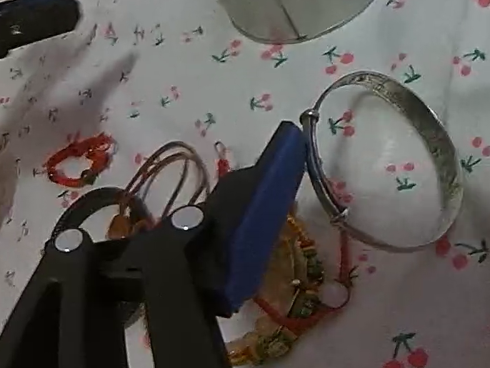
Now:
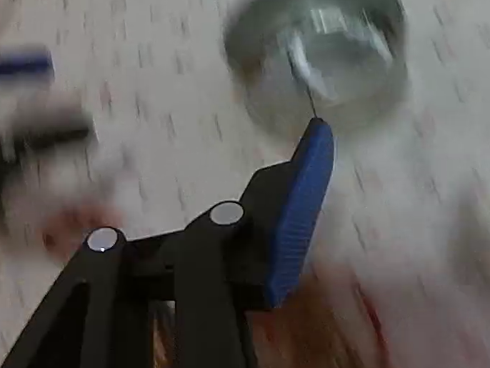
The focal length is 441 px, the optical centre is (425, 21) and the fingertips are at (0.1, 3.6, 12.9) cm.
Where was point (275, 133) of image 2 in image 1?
[250, 25]
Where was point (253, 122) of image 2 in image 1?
[233, 22]
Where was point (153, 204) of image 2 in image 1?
[143, 117]
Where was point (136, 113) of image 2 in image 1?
[133, 36]
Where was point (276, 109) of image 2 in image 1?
[253, 6]
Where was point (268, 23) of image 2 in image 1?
out of view
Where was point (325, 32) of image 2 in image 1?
out of view
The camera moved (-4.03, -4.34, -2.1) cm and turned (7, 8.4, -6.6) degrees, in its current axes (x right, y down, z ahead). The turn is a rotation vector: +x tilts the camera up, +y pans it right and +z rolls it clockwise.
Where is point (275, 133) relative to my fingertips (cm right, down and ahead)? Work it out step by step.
In image 1: (250, 25)
Lens distortion: significant, but it mostly cancels in the depth
With the camera's turn undone = (250, 25) rotated by (-7, -8.4, 6.6) degrees = (166, 56)
Disparity in x = 166 - 275 = -109 px
Pixels from centre = 166 - 425 = -259 px
Depth = (focal length * move right - pixels from centre * move ahead) / disparity = (441 * (-4.03) - (-259) * (-2.1)) / (-109) = (-1777.23 - 543.9) / (-109) = -2321.13 / (-109) = 21.3 cm
Right of the camera ~ -7.8 cm
Down from the camera ~ 5.8 cm
From the fingertips = (right, down, depth) - fingertips = (-7.8, 5.8, 21.3) - (0.1, 3.6, 12.9) = (-7.9, 2.2, 8.4) cm
Would the fingertips close on that exact spot? no
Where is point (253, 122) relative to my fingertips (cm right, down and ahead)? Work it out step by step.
In image 1: (233, 22)
Lens distortion: significant, but it mostly cancels in the depth
With the camera's turn undone = (233, 22) rotated by (-7, -8.4, 6.6) degrees = (147, 50)
Disparity in x = 147 - 253 = -106 px
Pixels from centre = 147 - 425 = -278 px
Depth = (focal length * move right - pixels from centre * move ahead) / disparity = (441 * (-4.03) - (-278) * (-2.1)) / (-106) = (-1777.23 - 583.8) / (-106) = -2361.03 / (-106) = 22.3 cm
Right of the camera ~ -9.4 cm
Down from the camera ~ 5.5 cm
From the fingertips = (right, down, depth) - fingertips = (-9.4, 5.5, 22.3) - (0.1, 3.6, 12.9) = (-9.5, 1.9, 9.4) cm
Would the fingertips close on that exact spot? no
